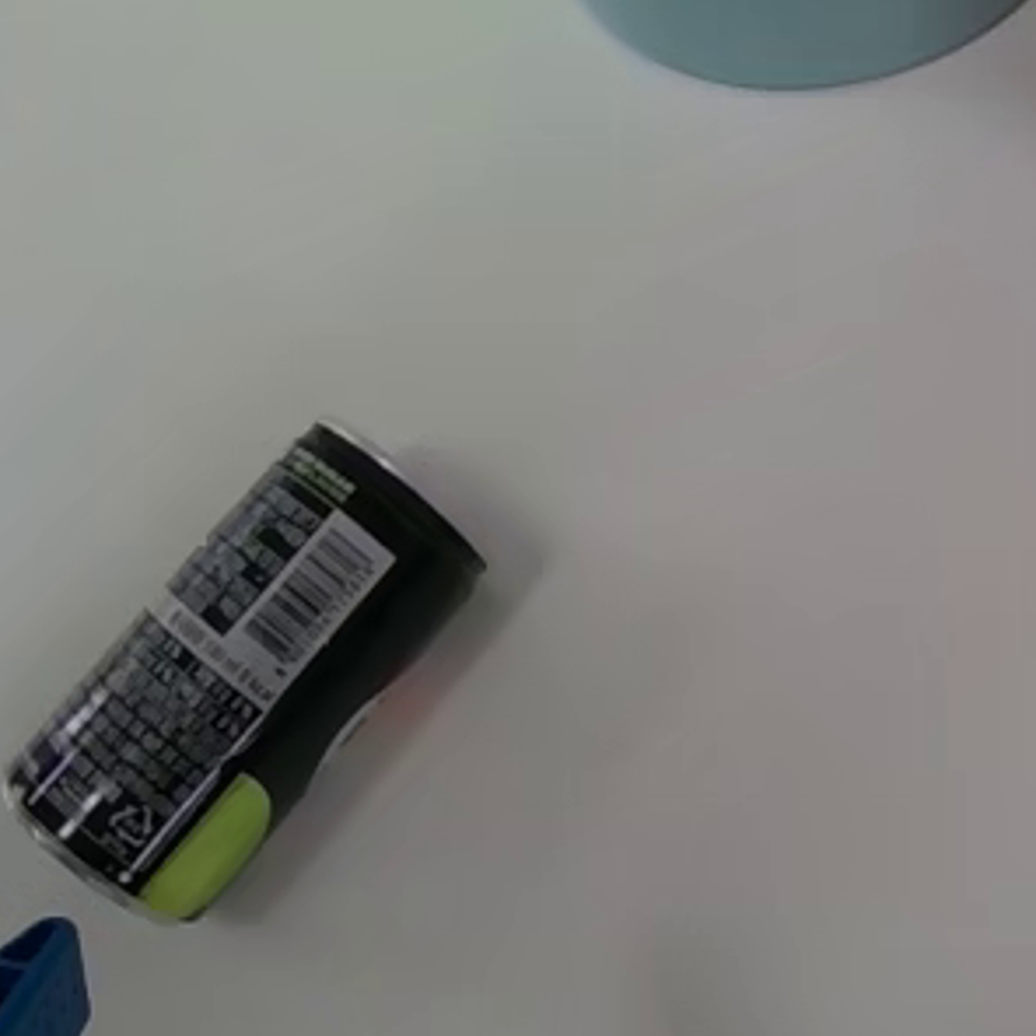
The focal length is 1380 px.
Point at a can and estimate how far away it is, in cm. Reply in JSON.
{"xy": [250, 670], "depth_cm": 28.0}
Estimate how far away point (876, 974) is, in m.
0.280
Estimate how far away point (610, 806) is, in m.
0.304
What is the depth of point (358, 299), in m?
0.371
